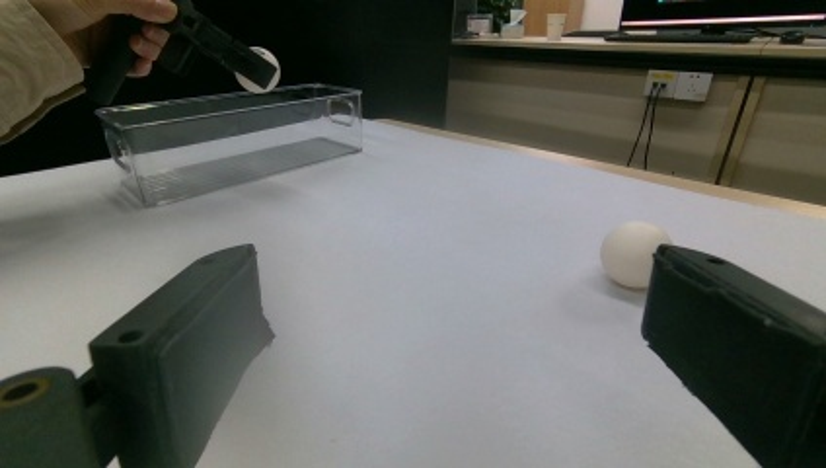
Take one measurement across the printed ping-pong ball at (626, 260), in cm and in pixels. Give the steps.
True size ≈ 3.8 cm
Edge pixels: (616, 282), (645, 223)
Size in the image = √((645 − 616)² + (282 − 223)²) = 66 px
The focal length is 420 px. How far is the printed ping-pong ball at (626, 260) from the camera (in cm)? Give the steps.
Depth = focal length × true size ÷ size in the image = 420 × 3.8 ÷ 66 = 24.2 cm
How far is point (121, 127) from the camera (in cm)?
33.5
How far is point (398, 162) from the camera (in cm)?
48.2
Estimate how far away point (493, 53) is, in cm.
166.7
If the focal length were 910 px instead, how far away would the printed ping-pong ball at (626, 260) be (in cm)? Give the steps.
Depth = focal length × true size ÷ size in the image = 910 × 3.8 ÷ 66 = 52.4 cm
